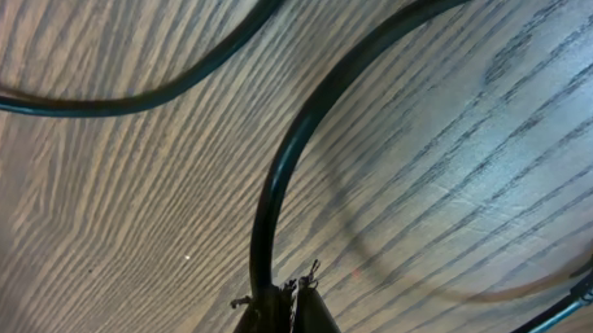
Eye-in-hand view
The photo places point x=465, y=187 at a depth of 13.5 cm.
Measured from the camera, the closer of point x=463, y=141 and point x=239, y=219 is point x=463, y=141.
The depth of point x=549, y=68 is 10.8 cm.
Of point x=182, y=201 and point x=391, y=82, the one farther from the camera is point x=182, y=201.
